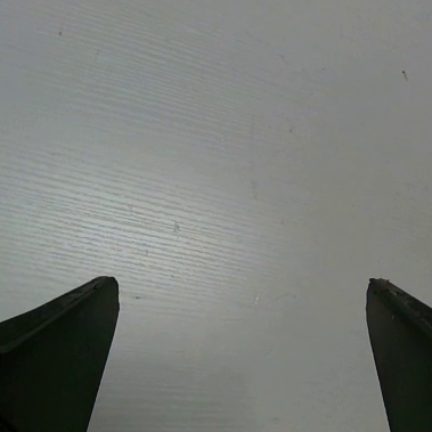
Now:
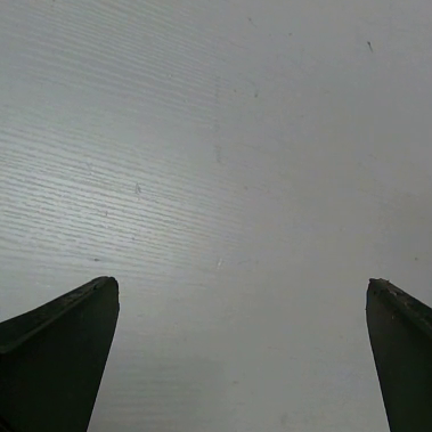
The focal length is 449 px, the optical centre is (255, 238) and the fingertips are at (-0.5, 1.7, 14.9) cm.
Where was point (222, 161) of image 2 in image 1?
[258, 197]
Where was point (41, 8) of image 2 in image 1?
[86, 61]
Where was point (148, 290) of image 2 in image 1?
[187, 326]
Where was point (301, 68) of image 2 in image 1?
[335, 101]
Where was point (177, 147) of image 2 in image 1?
[214, 185]
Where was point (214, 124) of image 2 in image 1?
[250, 161]
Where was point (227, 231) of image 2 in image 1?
[264, 266]
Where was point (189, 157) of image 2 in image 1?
[226, 195]
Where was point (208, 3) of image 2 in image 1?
[241, 45]
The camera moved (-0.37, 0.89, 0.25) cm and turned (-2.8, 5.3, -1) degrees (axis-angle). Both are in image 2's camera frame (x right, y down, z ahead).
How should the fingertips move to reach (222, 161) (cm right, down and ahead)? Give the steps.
Match in image 1: (258, 197)
Lens distortion: small, but there's too little parallax to triangulate reliably
Depth by eye: about 31.8 cm
Right of the camera = (x - centre x) * depth / focal length = (222 - 255) * 31.8 / 449 = -2.3 cm
Down from the camera = (y - centre y) * depth / focal length = (161 - 238) * 31.8 / 449 = -5.5 cm
Offset = (right, down, depth) - fingertips = (-2.3, -5.5, 31.8) - (-0.5, 1.7, 14.9) = (-1.8, -7.2, 16.9) cm
Between the fingers? no
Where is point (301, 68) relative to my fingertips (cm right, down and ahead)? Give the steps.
Match in image 1: (335, 101)
Lens distortion: small
Corrected for the turn = (335, 101) rotated by (2.8, -5.3, 1) degrees = (296, 80)
Disparity in y = 80 - 68 = 12 px
Pixels from centre = 80 - 238 = -158 px
Depth = (focal length * move down - pixels from centre * move ahead) / disparity = (449 * 0.89 - (-158) * 0.25) / 12 = (399.61 - (-39.5)) / 12 = 439.11 / 12 = 36.6 cm
Right of the camera = (x - centre x) * depth / focal length = (301 - 255) * 36.6 / 449 = 3.7 cm
Down from the camera = (y - centre y) * depth / focal length = (68 - 238) * 36.6 / 449 = -13.9 cm
Offset = (right, down, depth) - fingertips = (3.7, -13.9, 36.6) - (-0.5, 1.7, 14.9) = (4.2, -15.6, 21.7) cm
Between the fingers? no
